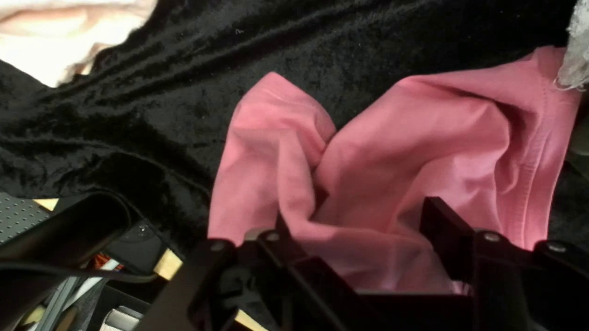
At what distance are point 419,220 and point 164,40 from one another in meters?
0.18

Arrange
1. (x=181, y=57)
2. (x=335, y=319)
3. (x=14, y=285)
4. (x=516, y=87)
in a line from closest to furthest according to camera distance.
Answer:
1. (x=335, y=319)
2. (x=14, y=285)
3. (x=516, y=87)
4. (x=181, y=57)

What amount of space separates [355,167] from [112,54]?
0.16 m

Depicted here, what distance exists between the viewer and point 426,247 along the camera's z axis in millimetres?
146

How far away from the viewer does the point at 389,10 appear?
19.6 centimetres

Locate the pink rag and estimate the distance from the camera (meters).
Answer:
(379,183), 0.178 meters

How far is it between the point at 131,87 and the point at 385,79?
6.17 inches

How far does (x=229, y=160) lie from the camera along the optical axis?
0.18 metres

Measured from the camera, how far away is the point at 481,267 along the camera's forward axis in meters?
0.10

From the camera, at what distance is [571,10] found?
19.0cm

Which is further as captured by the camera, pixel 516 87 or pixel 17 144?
pixel 17 144

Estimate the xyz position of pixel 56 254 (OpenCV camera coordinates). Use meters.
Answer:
(-0.110, 0.041, 0.158)

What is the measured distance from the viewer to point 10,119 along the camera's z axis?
22.3 centimetres

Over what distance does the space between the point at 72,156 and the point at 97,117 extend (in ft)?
0.11

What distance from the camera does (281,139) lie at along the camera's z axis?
17.0cm

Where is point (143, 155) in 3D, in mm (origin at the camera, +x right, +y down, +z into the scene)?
(-98, -7, 223)

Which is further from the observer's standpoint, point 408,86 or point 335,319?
point 408,86

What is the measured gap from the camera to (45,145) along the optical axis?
226 mm
